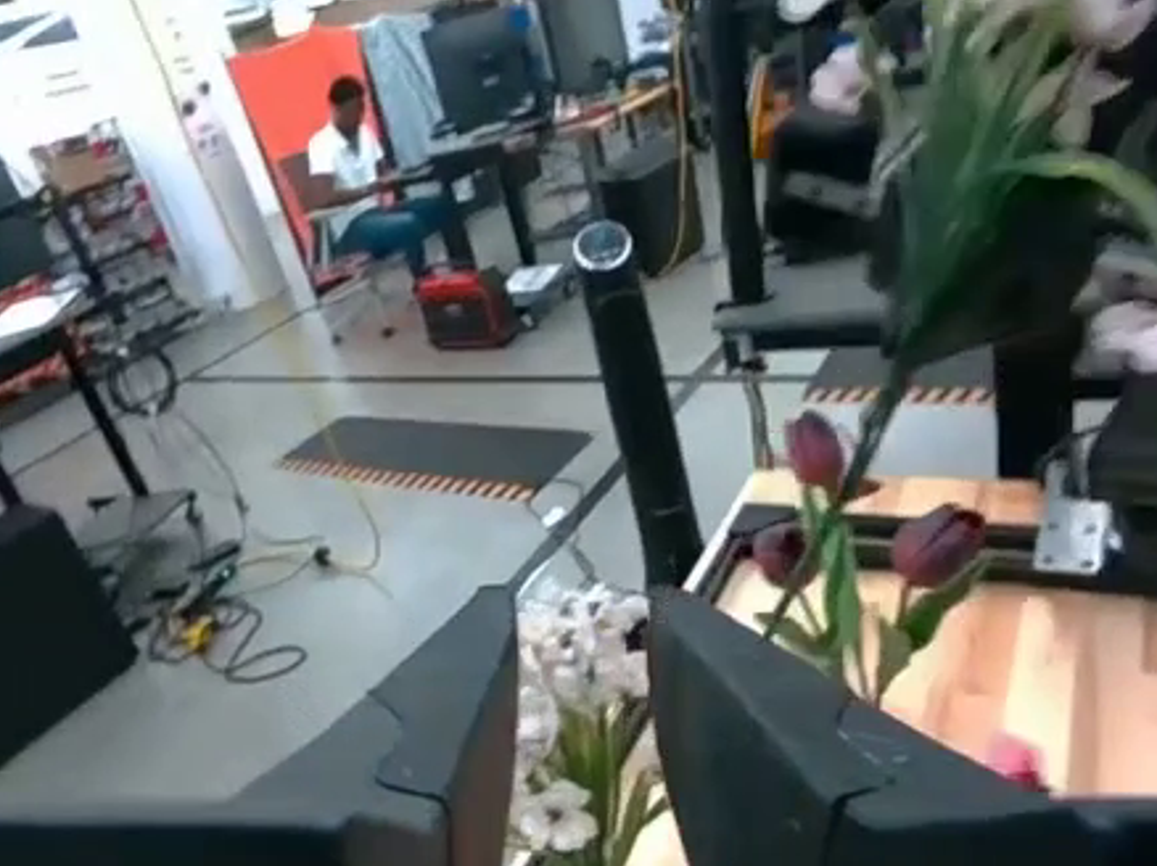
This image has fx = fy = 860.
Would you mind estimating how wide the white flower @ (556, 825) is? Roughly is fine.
Best guess: 33 mm.
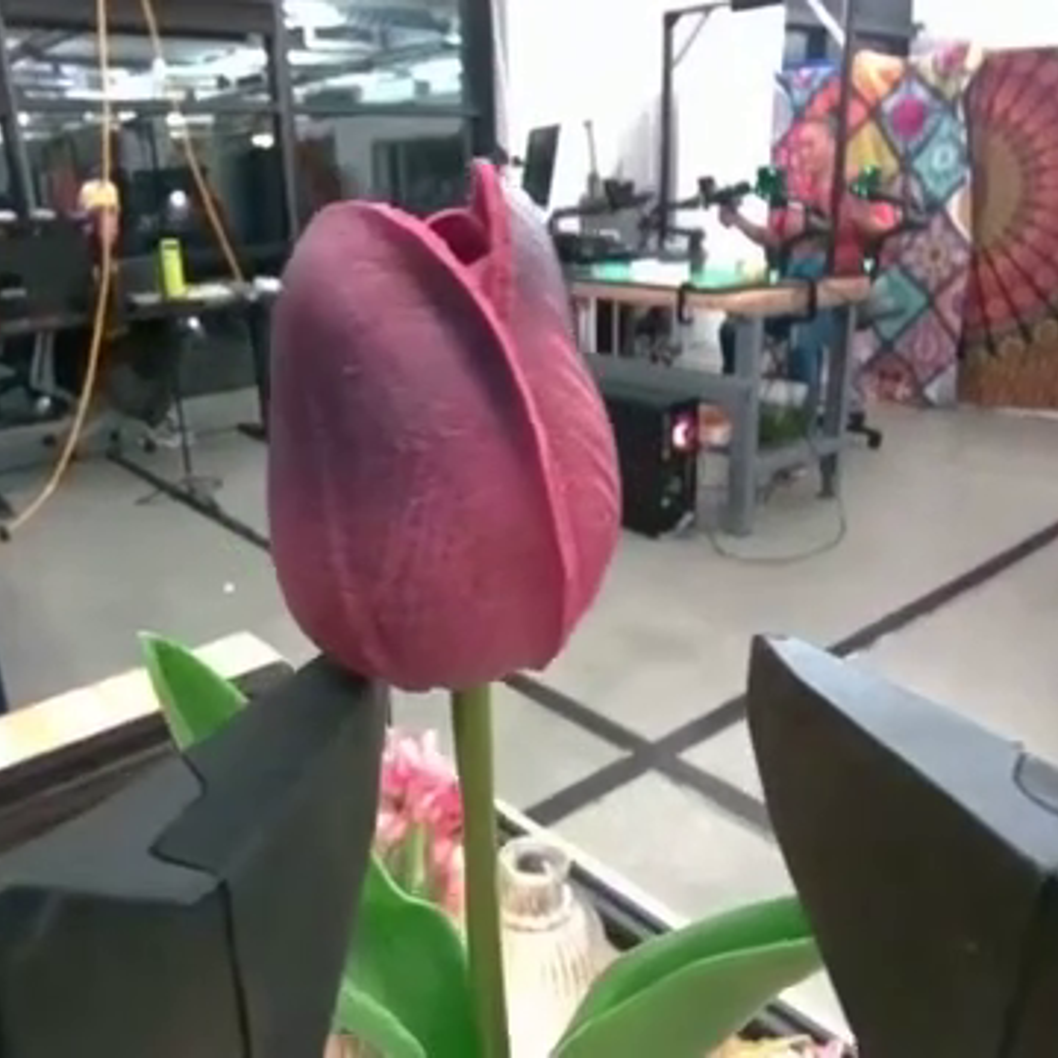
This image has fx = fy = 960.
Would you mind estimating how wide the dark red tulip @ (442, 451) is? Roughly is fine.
Best guess: 35 mm.
